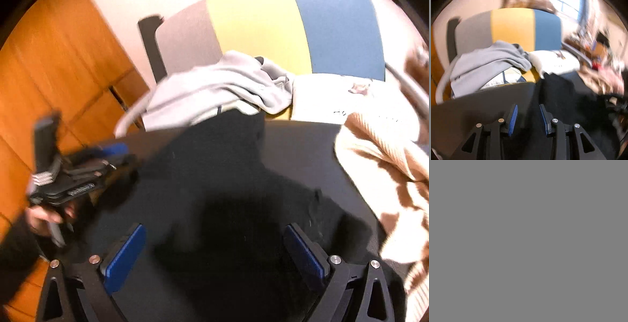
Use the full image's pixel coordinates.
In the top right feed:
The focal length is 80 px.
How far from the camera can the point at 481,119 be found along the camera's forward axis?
0.531 feet

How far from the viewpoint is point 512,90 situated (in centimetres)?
23.5

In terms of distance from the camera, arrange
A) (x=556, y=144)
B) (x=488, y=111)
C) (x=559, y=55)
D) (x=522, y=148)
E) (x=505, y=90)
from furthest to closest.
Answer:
(x=559, y=55) → (x=505, y=90) → (x=488, y=111) → (x=522, y=148) → (x=556, y=144)

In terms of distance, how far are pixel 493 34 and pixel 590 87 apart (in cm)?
74.4

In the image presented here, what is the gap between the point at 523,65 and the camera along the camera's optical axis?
20.23 inches

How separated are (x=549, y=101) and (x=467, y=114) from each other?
0.243 metres

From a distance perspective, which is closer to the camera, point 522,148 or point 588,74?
point 522,148

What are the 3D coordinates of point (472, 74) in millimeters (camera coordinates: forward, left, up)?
(348, 314, 61)

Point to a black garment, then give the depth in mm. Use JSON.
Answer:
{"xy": [560, 93], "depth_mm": 215}

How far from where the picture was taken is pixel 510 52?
481 millimetres

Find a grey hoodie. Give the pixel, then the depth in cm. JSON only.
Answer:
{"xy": [486, 61], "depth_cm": 39.2}

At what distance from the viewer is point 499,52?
0.441 meters

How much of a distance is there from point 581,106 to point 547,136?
0.189 m

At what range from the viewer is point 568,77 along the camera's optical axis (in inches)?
11.49

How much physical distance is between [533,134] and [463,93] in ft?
1.386

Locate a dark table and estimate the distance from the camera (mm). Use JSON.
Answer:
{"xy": [480, 104], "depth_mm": 189}

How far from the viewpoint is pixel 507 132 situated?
2.41 inches

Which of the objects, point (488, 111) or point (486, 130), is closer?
point (486, 130)

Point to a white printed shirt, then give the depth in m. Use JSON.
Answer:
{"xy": [556, 61], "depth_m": 0.534}

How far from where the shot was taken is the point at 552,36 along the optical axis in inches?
25.47

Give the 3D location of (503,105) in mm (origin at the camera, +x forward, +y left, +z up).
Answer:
(197, 68, -54)
